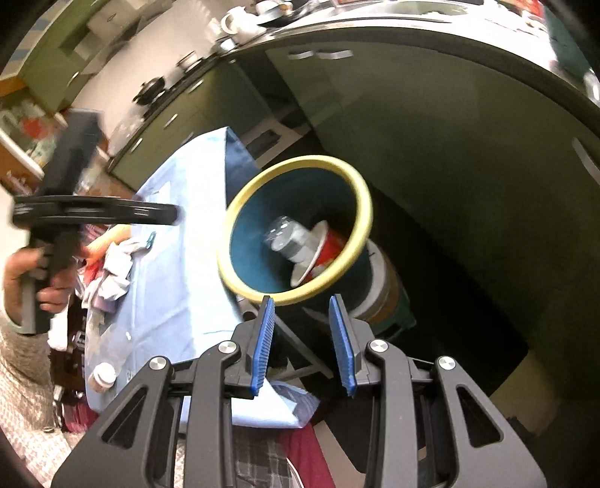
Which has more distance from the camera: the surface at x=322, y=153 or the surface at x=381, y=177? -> The surface at x=322, y=153.
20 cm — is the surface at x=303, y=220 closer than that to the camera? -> No.
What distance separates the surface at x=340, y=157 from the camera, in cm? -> 109.7 cm.
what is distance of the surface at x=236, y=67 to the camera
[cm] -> 122.1 cm.
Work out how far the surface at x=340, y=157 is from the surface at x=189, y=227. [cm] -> 95.4 cm.
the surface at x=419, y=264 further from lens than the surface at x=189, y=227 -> Yes.
